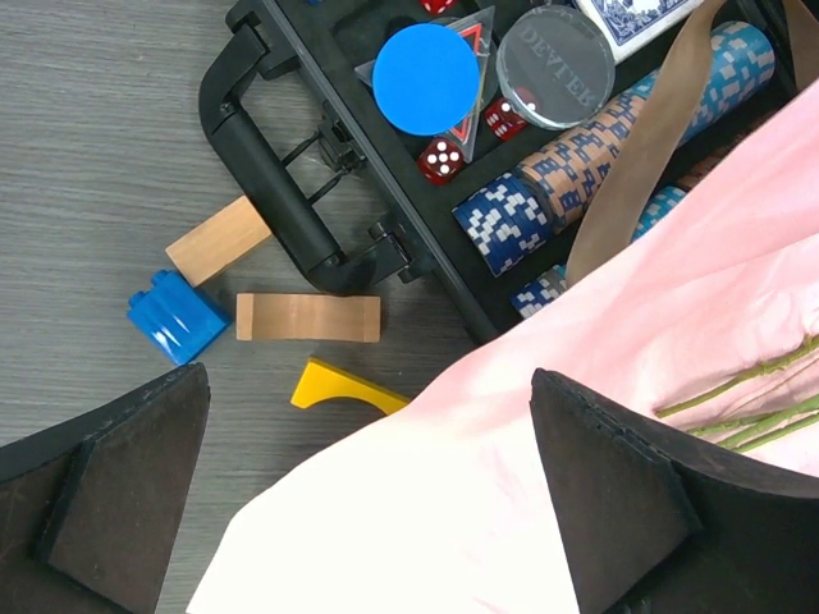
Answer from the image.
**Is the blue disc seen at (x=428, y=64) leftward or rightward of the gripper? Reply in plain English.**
Should be right.

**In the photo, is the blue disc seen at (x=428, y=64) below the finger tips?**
No.

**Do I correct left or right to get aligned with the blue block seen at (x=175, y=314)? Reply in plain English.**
Left.

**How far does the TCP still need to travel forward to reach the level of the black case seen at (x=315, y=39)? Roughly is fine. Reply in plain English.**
Around 18 cm to go.

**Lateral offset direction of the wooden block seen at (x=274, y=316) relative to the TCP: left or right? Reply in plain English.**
Looks like left.

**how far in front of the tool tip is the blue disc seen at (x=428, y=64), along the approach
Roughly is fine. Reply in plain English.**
Looks like 17 cm.

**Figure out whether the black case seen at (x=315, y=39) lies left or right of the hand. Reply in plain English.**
My answer: left.

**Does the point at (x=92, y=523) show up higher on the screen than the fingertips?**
No.

